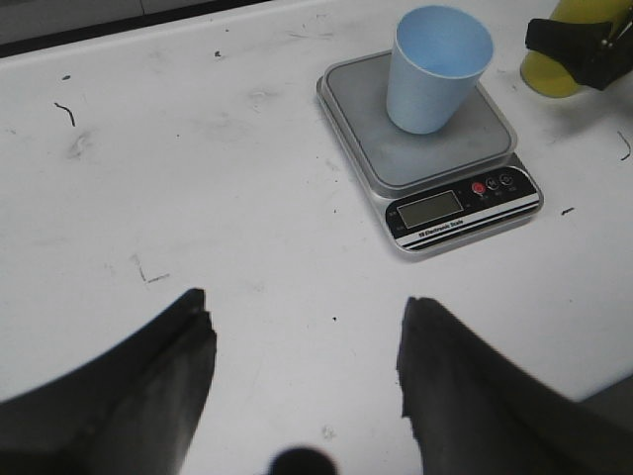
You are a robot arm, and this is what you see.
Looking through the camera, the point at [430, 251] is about 41.5 cm away.
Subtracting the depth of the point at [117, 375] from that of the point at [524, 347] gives 30.5 cm.
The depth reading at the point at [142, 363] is 8.1 cm.
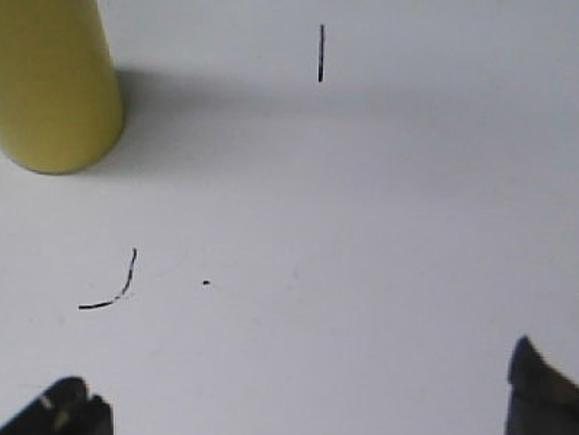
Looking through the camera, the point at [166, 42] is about 38.6 cm away.
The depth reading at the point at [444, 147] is 36.9 cm.
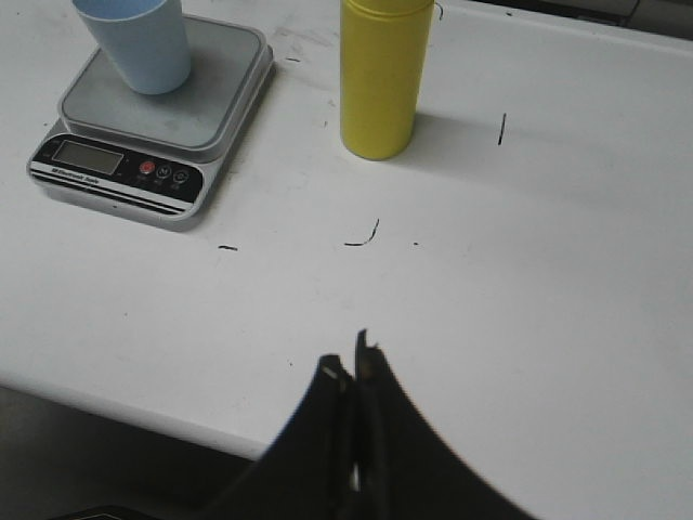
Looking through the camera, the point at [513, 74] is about 51.3 cm away.
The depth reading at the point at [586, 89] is 50.3 cm.
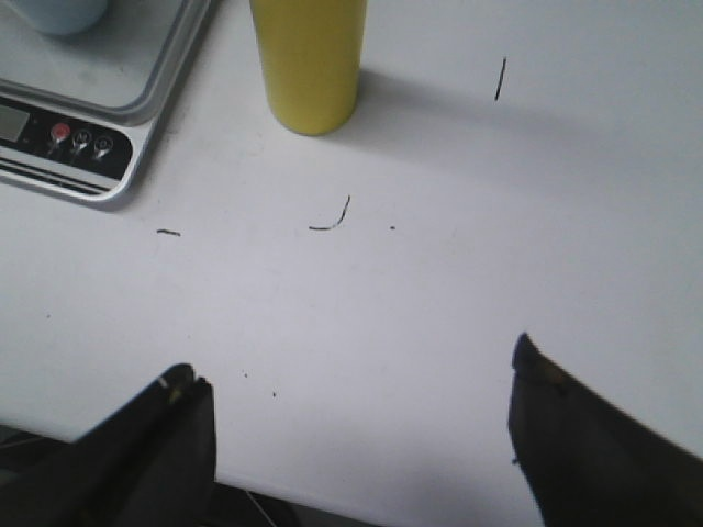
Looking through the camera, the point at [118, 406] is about 32.2 cm away.
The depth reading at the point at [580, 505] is 8.5 cm.
